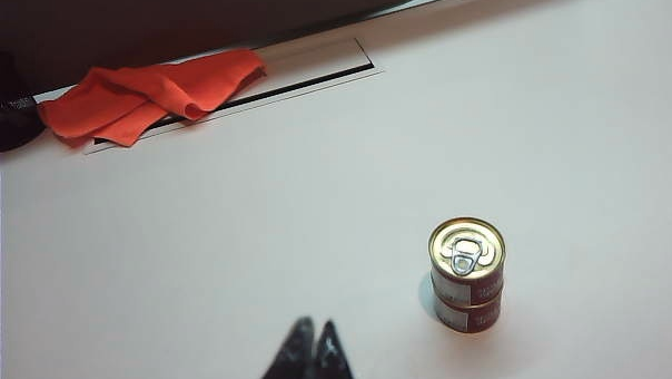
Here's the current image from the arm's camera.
| the can at pixel [465, 246] L/R | right |
| end effector to the can at pixel [465, 246] axial (centimetres) | 22 |
